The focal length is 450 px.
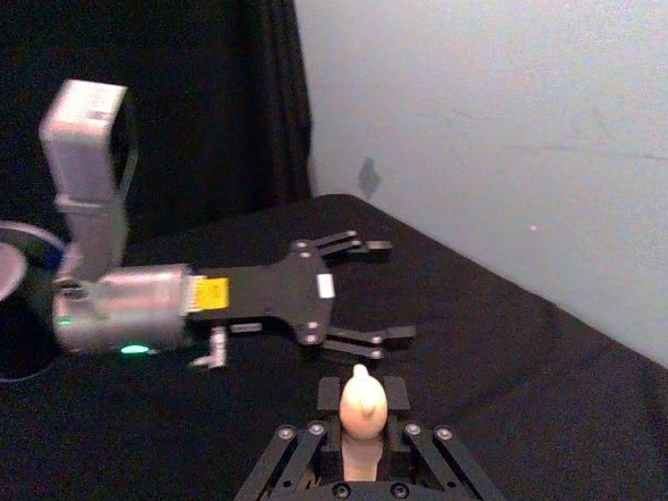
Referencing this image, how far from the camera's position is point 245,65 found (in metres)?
0.84

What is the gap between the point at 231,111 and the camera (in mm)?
855

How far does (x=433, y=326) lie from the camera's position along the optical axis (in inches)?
18.45

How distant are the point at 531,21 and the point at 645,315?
293 mm

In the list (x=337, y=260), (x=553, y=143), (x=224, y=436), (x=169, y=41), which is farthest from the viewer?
(x=169, y=41)

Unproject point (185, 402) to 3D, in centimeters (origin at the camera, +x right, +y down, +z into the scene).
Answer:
(-13.1, 13.5, 39.6)

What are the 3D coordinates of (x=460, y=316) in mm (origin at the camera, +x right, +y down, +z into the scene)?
(136, 71, 478)

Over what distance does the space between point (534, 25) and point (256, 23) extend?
1.771ft

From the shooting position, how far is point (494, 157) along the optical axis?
1.650 feet

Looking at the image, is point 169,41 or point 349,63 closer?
point 349,63

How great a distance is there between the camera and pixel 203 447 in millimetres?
353

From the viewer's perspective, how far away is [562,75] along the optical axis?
1.326 ft

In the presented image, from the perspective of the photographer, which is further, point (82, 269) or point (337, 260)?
point (337, 260)

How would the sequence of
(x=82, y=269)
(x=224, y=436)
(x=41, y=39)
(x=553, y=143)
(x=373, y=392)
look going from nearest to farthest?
(x=373, y=392) → (x=82, y=269) → (x=224, y=436) → (x=553, y=143) → (x=41, y=39)

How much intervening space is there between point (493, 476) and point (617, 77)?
1.086 feet

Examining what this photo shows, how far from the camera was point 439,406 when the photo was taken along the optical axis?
14.71 inches

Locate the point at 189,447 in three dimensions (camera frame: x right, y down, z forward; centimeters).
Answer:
(-11.4, 15.6, 35.4)

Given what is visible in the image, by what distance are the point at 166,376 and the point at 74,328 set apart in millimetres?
174

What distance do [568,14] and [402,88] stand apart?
252mm

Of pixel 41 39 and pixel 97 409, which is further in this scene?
pixel 41 39

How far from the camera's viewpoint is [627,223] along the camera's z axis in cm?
39.1

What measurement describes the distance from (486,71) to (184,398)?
449 mm

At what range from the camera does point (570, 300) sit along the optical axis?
0.47 m
